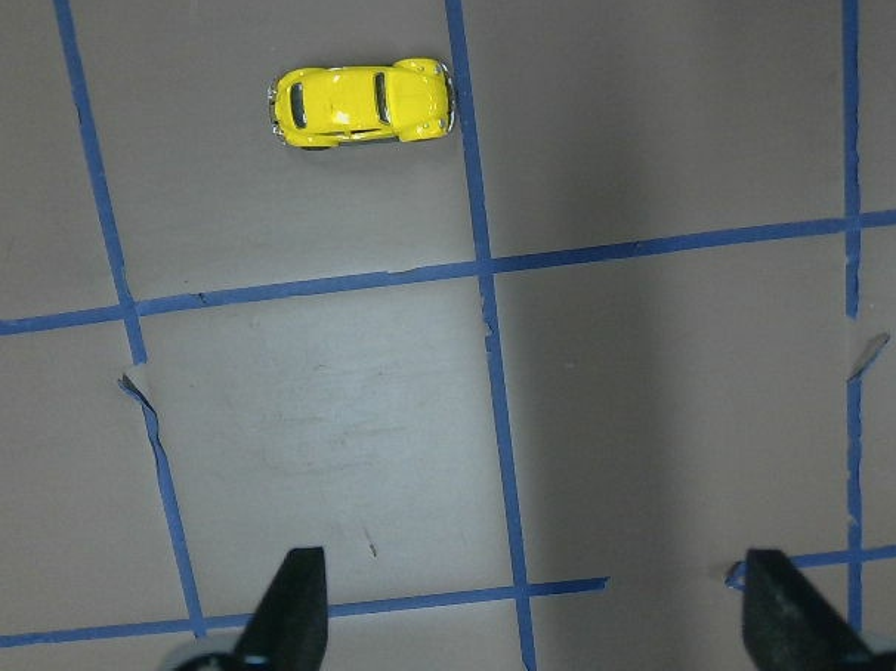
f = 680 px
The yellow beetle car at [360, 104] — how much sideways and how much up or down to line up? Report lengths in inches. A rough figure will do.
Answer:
left 3 inches; up 6 inches
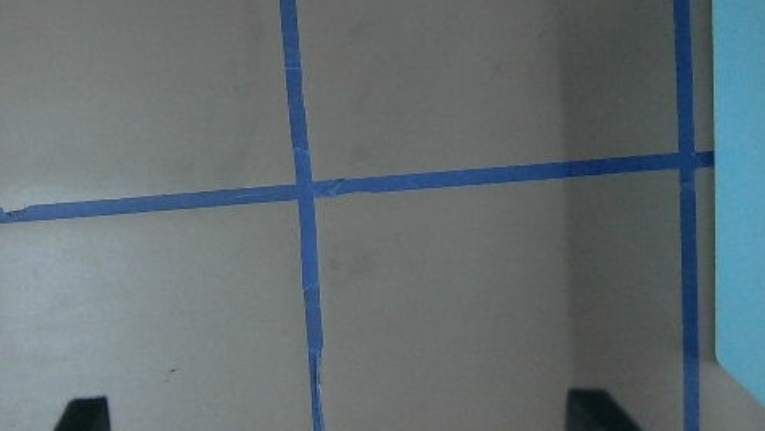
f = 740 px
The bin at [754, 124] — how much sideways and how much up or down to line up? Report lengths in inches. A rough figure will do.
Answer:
right 10 inches; up 2 inches
